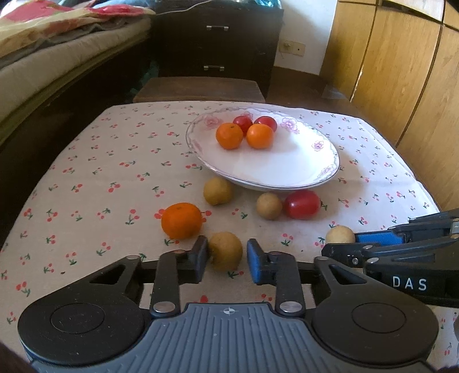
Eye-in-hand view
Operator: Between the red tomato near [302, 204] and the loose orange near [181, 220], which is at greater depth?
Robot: red tomato
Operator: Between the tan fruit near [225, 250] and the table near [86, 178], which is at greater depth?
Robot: table
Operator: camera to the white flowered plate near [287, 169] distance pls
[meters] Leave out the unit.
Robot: 0.250
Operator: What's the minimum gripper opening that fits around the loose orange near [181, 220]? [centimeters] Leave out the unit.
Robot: 3.4
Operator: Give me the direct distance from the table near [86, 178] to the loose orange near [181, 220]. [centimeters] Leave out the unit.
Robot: 14.1
